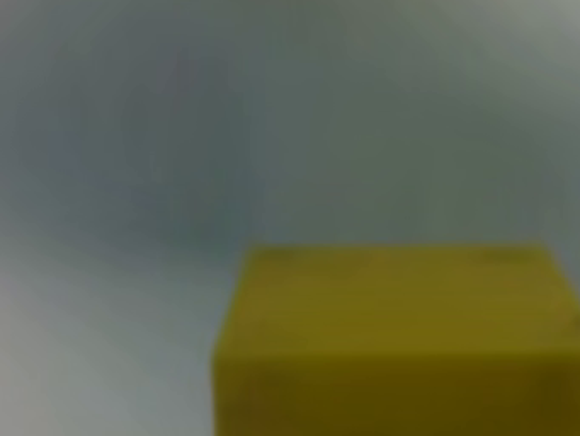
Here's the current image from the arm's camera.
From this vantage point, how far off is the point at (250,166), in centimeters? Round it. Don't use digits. Nineteen centimetres
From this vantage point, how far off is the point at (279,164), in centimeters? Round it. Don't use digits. Nineteen centimetres
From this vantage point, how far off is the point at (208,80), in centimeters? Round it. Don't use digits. Nineteen centimetres
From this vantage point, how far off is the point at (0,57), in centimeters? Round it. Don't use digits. Nineteen centimetres
